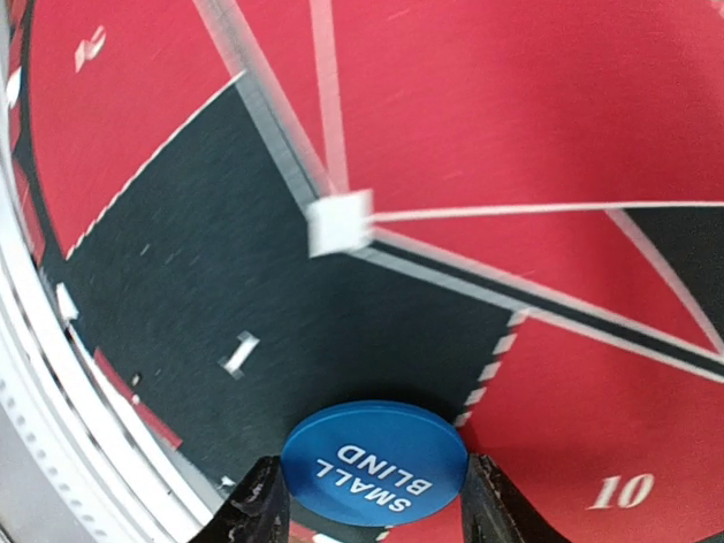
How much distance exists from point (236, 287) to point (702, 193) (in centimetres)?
11.7

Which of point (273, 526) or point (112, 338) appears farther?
point (112, 338)

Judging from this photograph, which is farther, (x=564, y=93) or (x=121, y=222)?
(x=121, y=222)

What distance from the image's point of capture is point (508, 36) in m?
0.07

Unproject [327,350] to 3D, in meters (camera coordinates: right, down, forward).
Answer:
(-0.008, 0.019, 0.094)

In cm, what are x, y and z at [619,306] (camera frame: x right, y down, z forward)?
(5.9, 0.8, 7.6)

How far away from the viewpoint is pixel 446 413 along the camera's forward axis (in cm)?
9.1

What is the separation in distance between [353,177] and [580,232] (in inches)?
2.01

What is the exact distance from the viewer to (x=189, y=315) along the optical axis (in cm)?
10.1

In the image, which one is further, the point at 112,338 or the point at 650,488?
the point at 112,338

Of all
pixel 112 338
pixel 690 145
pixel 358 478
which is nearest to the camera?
pixel 690 145

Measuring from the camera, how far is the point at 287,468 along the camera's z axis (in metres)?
0.09

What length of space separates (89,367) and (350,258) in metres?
0.12

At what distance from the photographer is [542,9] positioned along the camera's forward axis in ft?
0.21

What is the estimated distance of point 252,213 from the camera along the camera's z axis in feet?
0.30

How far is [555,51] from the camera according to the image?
0.07 meters

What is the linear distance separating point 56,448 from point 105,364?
3.46 inches

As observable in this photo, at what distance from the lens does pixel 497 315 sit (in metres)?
0.08

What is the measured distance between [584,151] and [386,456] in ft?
0.27

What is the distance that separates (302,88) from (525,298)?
0.07 meters

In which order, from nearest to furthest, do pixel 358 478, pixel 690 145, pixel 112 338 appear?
pixel 690 145 → pixel 358 478 → pixel 112 338

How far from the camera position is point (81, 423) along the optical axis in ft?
0.44

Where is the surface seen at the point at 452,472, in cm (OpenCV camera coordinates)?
(2.3, 5.1, 8.8)
